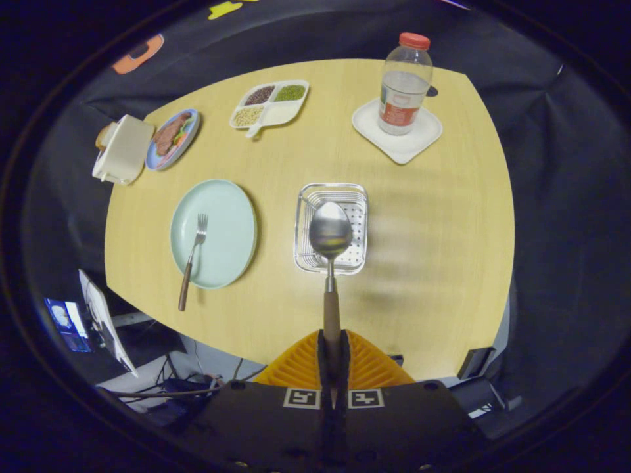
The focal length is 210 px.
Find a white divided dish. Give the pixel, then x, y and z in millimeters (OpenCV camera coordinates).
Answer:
(270, 104), at (-104, -312, 347)

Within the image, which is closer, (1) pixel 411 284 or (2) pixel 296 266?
(1) pixel 411 284

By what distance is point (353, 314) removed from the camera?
0.28 metres

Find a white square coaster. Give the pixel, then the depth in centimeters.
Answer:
(424, 137), 27.5 centimeters

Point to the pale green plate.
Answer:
[227, 230]

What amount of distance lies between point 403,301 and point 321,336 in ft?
0.62

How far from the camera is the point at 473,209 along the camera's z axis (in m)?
0.25

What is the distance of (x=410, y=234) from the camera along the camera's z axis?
27.4 centimetres

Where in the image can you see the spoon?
[330,231]

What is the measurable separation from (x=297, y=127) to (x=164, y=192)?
1.166 ft

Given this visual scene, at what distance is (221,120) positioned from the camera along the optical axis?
0.40 m

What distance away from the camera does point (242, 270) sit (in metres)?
0.31

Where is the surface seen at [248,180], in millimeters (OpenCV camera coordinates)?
(-120, -112, 347)

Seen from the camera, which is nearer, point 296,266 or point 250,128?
point 296,266

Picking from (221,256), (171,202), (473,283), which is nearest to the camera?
(473,283)

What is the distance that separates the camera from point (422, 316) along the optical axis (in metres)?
0.26

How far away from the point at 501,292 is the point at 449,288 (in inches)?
4.17

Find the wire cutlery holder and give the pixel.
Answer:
(358, 197)

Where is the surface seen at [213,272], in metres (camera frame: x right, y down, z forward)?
(-0.179, 0.070, 0.336)

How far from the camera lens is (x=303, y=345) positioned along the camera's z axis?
0.11m

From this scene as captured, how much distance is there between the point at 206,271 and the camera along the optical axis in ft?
1.12

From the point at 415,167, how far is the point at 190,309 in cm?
50.6

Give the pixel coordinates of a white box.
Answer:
[122,150]
